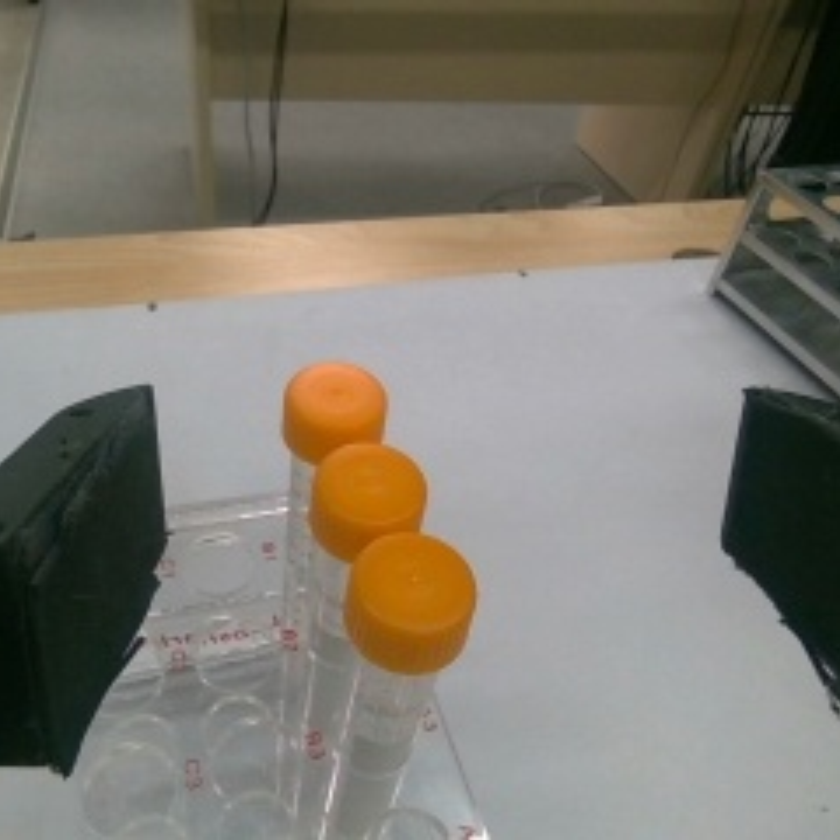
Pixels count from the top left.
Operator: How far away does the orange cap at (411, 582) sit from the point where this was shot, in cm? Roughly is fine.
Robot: Approximately 12 cm.
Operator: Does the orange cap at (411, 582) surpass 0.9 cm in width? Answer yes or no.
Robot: Yes.
